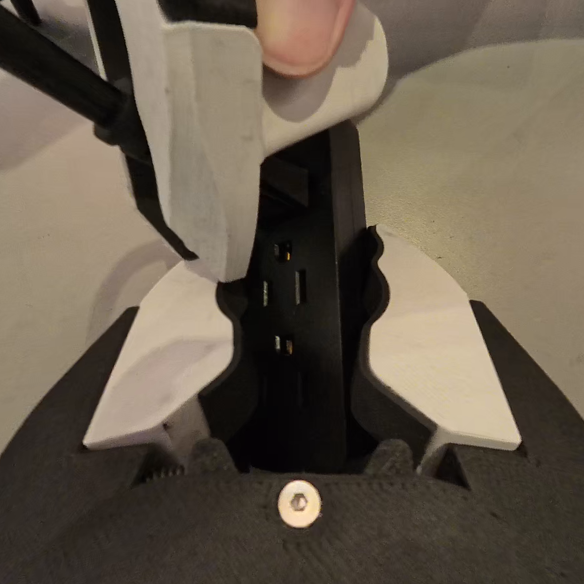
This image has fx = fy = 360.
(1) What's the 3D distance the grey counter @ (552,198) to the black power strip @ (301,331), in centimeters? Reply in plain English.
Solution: The 3D distance between the grey counter @ (552,198) and the black power strip @ (301,331) comes to 12.1cm.
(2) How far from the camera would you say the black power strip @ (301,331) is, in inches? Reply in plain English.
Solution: The distance between the lens and the black power strip @ (301,331) is 4.5in.
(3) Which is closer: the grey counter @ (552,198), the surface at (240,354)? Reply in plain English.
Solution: Of the two, the grey counter @ (552,198) and the surface at (240,354), the one nearest the camera is the surface at (240,354).
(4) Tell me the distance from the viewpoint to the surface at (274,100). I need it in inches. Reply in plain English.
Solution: From where the picture was taken, the surface at (274,100) is about 2.7in away.
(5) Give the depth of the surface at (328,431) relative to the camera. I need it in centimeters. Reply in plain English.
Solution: The depth of the surface at (328,431) is 10.9cm.
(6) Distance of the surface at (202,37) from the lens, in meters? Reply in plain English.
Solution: The distance from the camera to the surface at (202,37) is 0.051m.
